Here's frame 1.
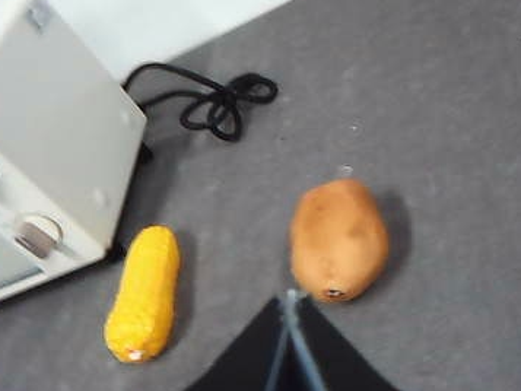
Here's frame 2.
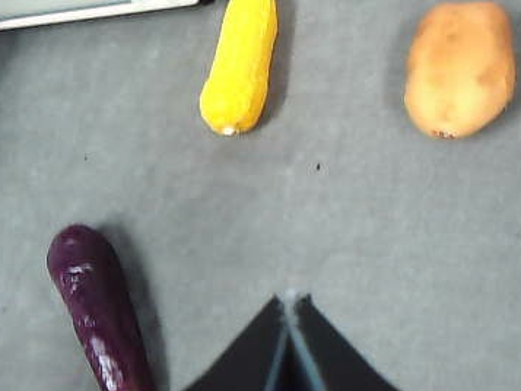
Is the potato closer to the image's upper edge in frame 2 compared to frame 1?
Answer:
yes
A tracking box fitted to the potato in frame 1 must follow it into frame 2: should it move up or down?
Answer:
up
